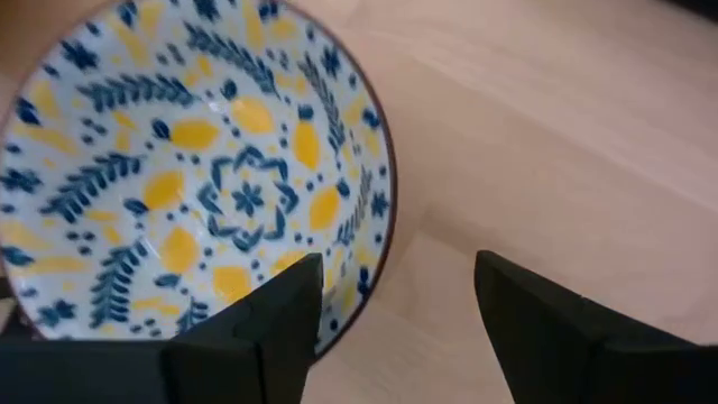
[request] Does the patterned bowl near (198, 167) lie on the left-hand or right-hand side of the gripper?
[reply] left
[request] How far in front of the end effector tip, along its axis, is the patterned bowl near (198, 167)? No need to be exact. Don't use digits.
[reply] two inches
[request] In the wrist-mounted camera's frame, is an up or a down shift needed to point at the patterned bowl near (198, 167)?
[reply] up
